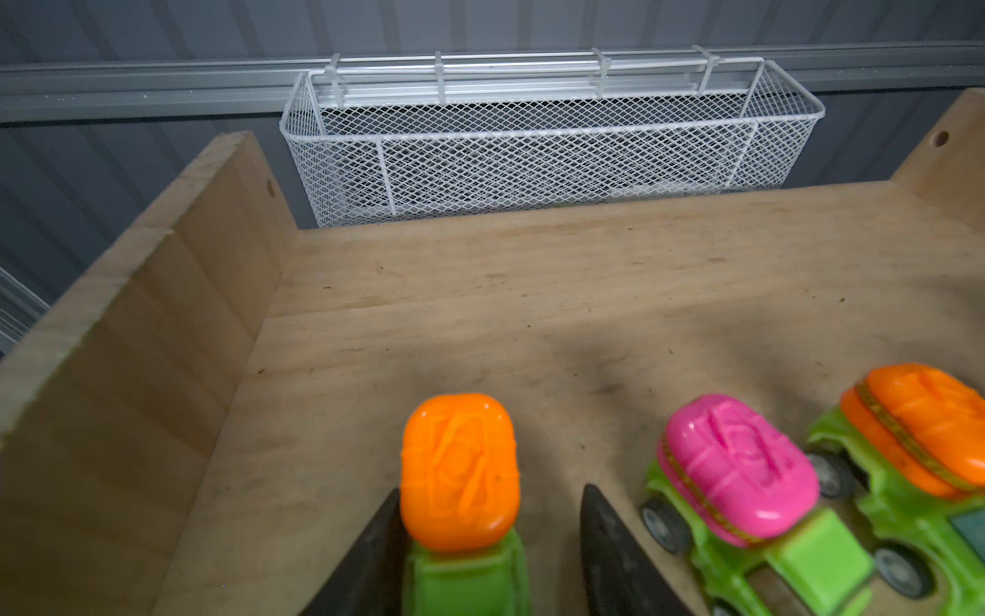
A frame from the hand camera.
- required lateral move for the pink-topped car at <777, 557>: Right
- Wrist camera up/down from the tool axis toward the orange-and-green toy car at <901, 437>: Up
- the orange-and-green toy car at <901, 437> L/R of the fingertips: Right
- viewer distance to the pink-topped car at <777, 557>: 7.1 cm
